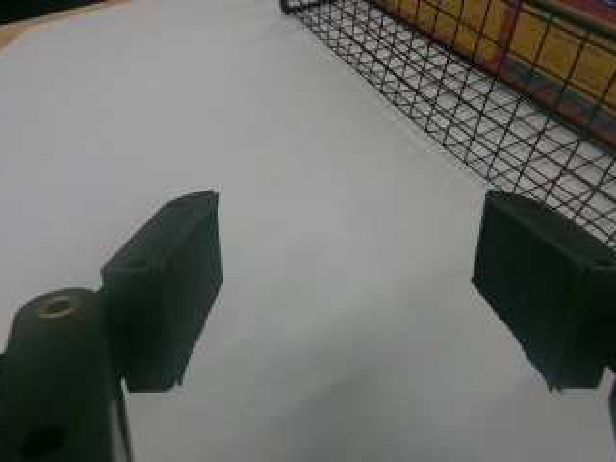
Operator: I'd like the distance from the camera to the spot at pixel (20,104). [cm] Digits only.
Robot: 25.5
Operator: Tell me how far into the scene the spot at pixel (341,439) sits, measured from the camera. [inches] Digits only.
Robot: 4.7
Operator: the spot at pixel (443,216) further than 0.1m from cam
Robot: Yes
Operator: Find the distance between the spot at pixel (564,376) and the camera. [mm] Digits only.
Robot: 77
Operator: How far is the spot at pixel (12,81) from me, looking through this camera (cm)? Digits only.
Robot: 27.4
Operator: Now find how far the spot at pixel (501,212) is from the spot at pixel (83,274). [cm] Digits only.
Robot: 15.0
